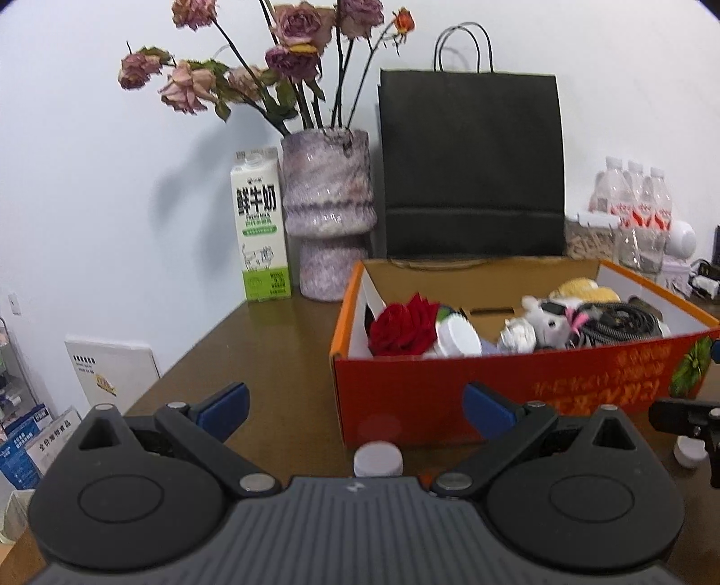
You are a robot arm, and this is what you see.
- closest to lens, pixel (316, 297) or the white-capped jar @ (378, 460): The white-capped jar @ (378, 460)
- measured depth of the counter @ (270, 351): 0.343 m
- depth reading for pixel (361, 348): 0.227 m
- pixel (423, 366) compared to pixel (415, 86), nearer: Pixel (423, 366)
